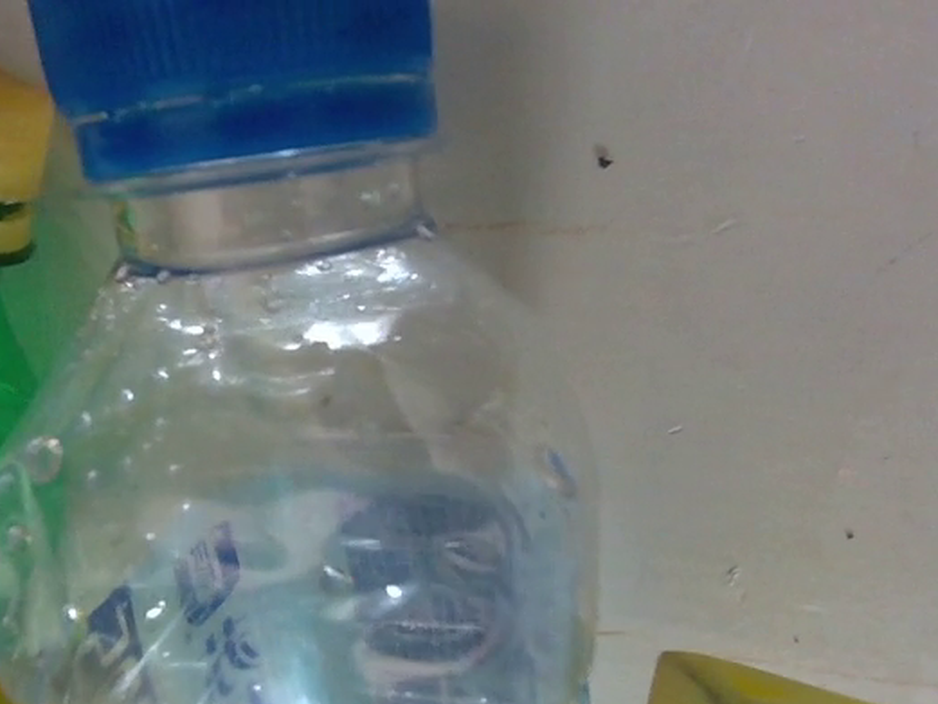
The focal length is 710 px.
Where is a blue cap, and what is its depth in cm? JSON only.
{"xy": [166, 85], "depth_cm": 6.2}
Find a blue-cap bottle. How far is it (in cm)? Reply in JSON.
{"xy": [281, 532], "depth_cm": 6.8}
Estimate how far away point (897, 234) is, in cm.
7.6
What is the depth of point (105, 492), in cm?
7.2
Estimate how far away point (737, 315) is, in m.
0.083
